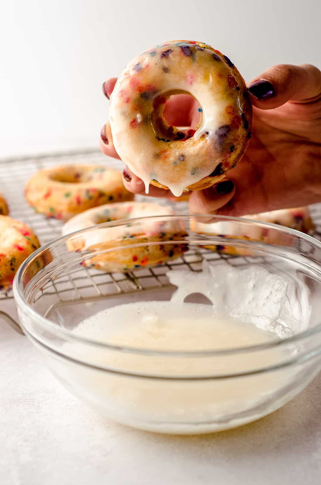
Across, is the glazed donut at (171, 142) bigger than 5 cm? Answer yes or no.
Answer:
Yes
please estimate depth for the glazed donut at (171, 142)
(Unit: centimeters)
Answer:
40.8 cm
